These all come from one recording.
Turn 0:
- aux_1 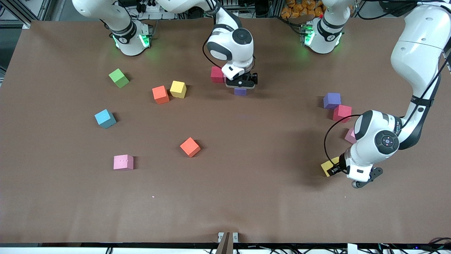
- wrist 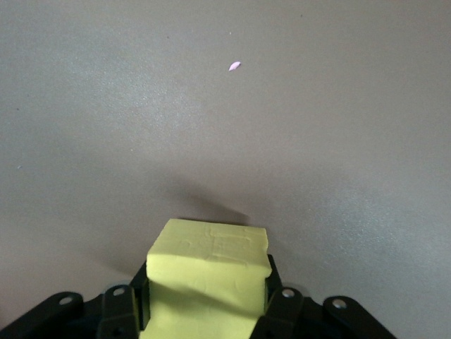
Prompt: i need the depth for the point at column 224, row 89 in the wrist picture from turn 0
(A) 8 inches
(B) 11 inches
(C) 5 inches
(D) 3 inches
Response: (A) 8 inches

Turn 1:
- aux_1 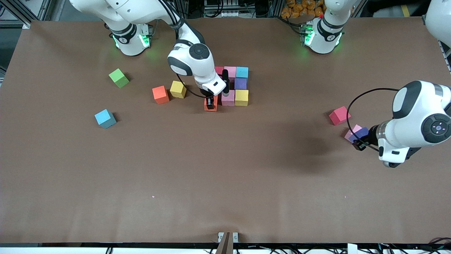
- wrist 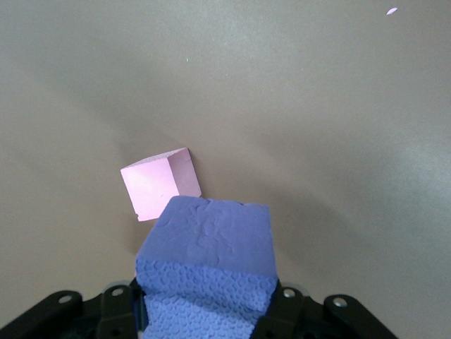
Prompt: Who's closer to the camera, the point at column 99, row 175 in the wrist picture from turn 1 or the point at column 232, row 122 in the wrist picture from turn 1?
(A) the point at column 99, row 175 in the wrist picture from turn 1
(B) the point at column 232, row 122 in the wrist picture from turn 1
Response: (B) the point at column 232, row 122 in the wrist picture from turn 1

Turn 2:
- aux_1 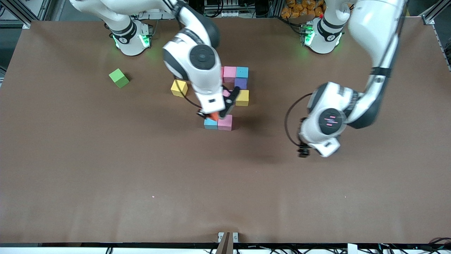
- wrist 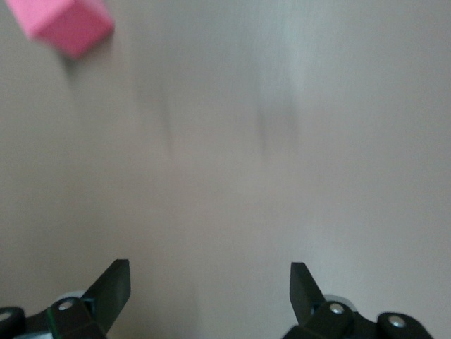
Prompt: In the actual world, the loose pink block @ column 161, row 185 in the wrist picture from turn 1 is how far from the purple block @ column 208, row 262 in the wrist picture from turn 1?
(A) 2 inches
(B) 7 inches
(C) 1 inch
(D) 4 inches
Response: (B) 7 inches

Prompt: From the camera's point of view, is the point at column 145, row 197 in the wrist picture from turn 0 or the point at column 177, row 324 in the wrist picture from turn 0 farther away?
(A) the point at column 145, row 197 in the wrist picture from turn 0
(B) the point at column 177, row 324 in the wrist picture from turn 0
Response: (A) the point at column 145, row 197 in the wrist picture from turn 0

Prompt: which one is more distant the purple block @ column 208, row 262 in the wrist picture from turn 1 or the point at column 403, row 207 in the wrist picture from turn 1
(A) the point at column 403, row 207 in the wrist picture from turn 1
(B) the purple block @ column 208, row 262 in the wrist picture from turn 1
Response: (A) the point at column 403, row 207 in the wrist picture from turn 1

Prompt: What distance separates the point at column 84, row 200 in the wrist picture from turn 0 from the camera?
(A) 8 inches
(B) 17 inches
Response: (A) 8 inches

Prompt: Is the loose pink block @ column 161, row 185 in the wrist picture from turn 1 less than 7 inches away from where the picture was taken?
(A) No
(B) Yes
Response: (A) No

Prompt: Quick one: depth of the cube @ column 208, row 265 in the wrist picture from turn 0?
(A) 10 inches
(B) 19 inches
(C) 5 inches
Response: (C) 5 inches

